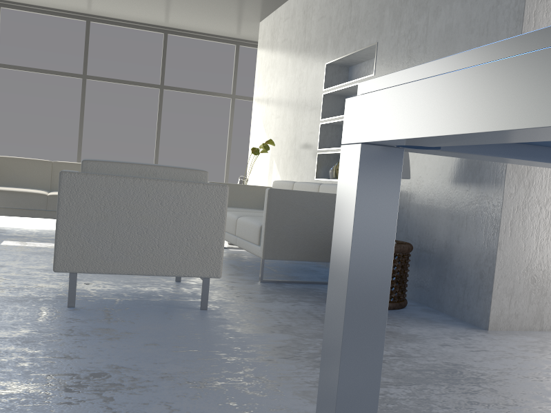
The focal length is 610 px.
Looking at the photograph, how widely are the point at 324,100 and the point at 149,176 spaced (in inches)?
108

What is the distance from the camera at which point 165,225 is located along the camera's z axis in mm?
2756

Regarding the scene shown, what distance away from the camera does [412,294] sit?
12.0ft

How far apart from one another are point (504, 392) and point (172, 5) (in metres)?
5.97

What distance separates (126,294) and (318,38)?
325 centimetres

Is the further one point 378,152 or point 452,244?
point 452,244

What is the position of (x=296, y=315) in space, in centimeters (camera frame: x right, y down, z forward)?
(10, 52, 292)

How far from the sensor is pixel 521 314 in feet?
9.91

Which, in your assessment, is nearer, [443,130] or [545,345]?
[443,130]

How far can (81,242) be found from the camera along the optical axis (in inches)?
104

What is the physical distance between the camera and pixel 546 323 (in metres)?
3.07

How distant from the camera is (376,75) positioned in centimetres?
430

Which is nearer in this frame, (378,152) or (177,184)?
(378,152)

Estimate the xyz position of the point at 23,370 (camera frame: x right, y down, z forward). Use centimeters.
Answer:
(-75, 49, 180)

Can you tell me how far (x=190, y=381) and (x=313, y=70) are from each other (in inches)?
161

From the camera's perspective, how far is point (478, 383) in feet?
6.81

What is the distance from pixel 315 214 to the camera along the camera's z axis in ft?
12.6

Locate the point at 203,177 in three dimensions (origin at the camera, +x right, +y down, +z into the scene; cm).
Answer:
(-34, -13, 286)

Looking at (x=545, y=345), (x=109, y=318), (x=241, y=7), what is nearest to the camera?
(x=109, y=318)

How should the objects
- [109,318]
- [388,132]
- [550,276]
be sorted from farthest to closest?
[550,276], [109,318], [388,132]

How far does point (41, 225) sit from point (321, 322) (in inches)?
167

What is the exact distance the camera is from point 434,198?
350 cm

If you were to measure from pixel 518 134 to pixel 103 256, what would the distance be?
2.13 m
